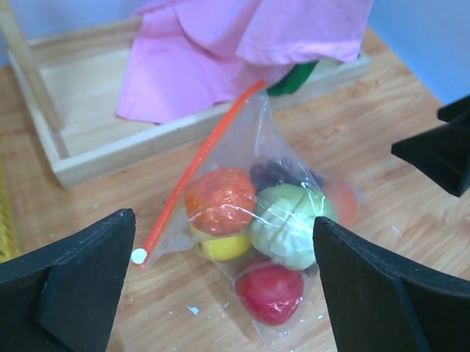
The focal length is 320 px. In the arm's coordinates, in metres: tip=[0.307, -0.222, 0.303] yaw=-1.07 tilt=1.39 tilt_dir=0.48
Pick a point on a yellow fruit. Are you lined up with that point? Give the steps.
Yellow fruit: at (216, 248)
Where the gripper would land, going straight down: (189, 308)
Gap right in the picture ≈ 0.023 m
Gap up in the picture ≈ 0.056 m
Picture right, in the arm's axes = (cos(yaw), sin(yaw)) = (cos(-1.07), sin(-1.07)) = (0.480, -0.877)
Picture up, in the arm's axes = (-sin(yaw), cos(yaw)) = (0.877, 0.480)
Move = gap right * picture right + gap up * picture up = 0.023 * (0.480, -0.877) + 0.056 * (0.877, 0.480) = (0.060, 0.007) m
New position = tip + move = (0.307, -0.222) + (0.060, 0.007) = (0.367, -0.215) m
Length of the move = sqrt(0.060^2 + 0.007^2) = 0.060 m
Lined up (within 0.02 m)? 0.060 >= 0.02, so no
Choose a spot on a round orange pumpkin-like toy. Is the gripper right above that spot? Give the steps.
Round orange pumpkin-like toy: at (220, 199)
Where the gripper would land, going straight down: (189, 308)
Gap right in the picture ≈ 0.018 m
Gap up in the picture ≈ 0.087 m
Picture right, in the arm's axes = (cos(yaw), sin(yaw)) = (cos(-1.07), sin(-1.07)) = (0.480, -0.877)
Picture up, in the arm's axes = (-sin(yaw), cos(yaw)) = (0.877, 0.480)
Move = gap right * picture right + gap up * picture up = 0.018 * (0.480, -0.877) + 0.087 * (0.877, 0.480) = (0.085, 0.026) m
New position = tip + move = (0.307, -0.222) + (0.085, 0.026) = (0.392, -0.196) m
Length of the move = sqrt(0.085^2 + 0.026^2) = 0.089 m
Lined up (within 0.02 m)? 0.089 >= 0.02, so no
